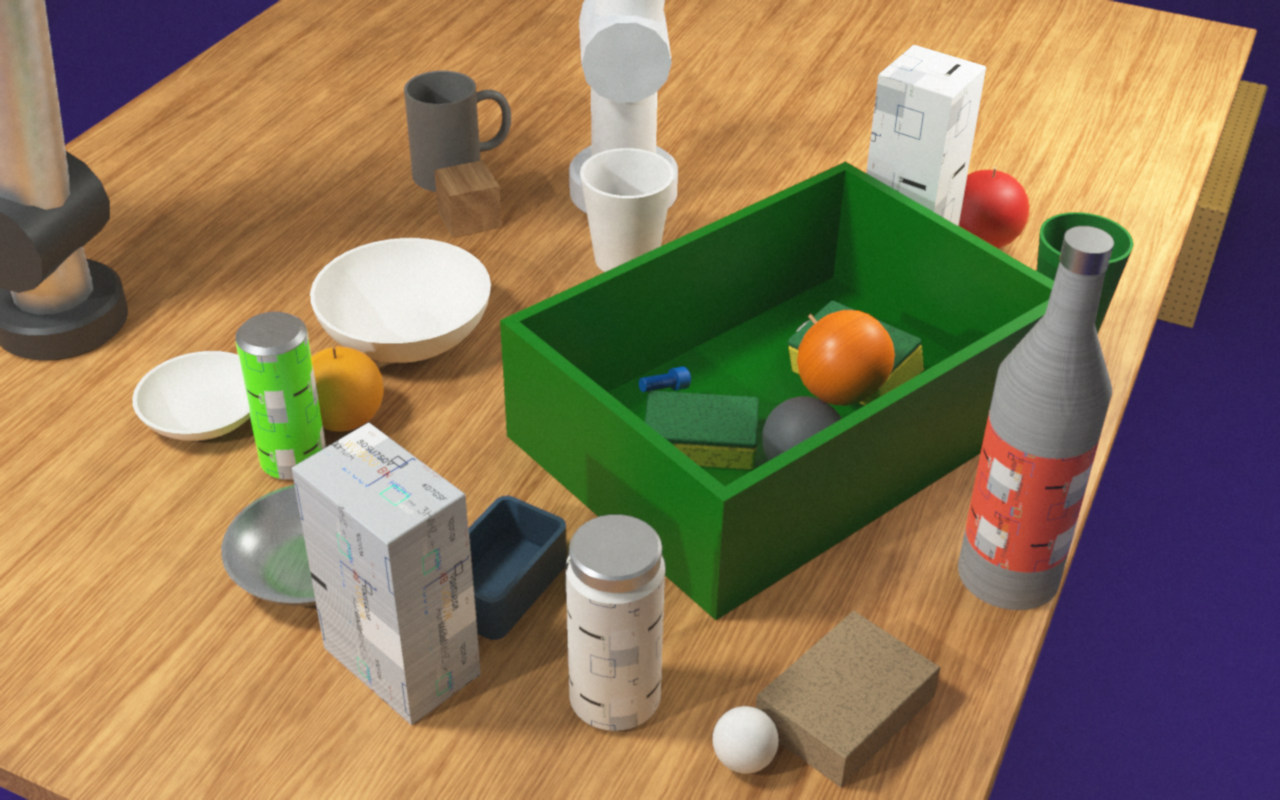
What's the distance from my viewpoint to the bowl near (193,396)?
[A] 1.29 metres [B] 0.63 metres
[A]

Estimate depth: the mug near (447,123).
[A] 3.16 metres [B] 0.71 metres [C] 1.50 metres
[C]

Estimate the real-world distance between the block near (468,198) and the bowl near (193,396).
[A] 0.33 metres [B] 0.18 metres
[A]

